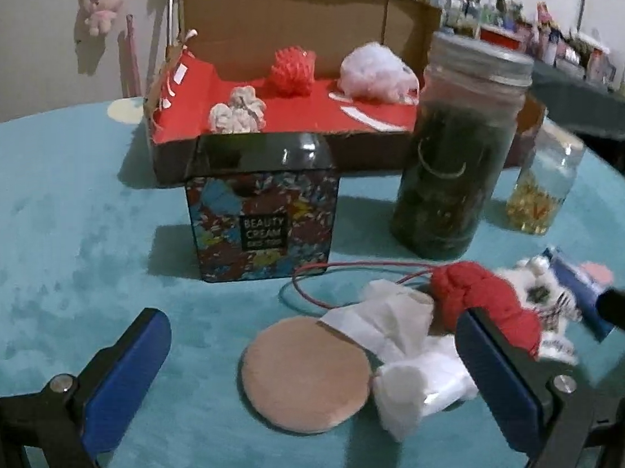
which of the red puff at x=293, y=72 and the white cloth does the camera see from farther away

The red puff is further.

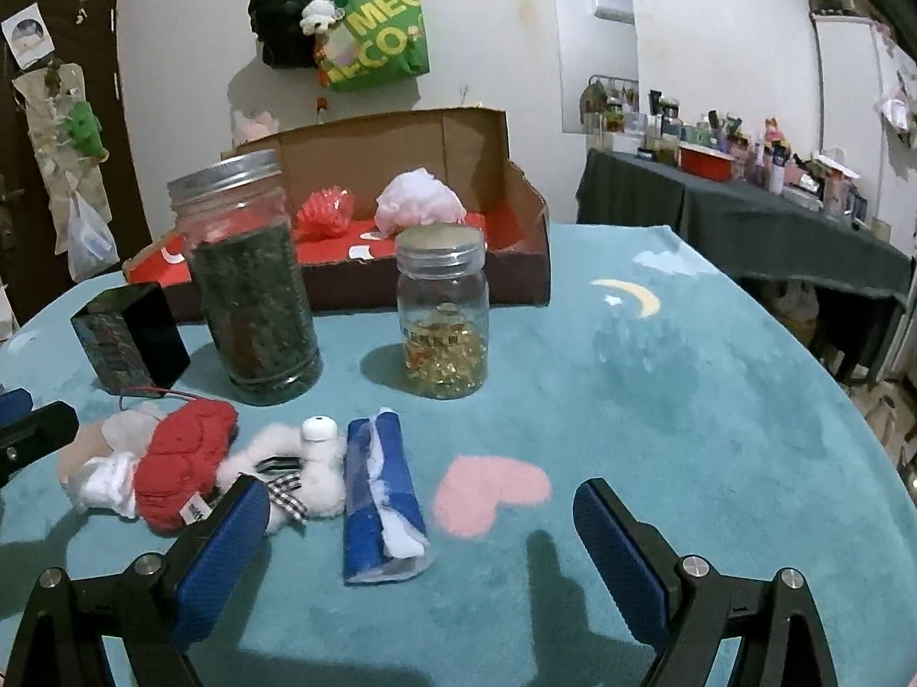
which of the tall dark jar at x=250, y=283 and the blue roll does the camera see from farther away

The tall dark jar is further.

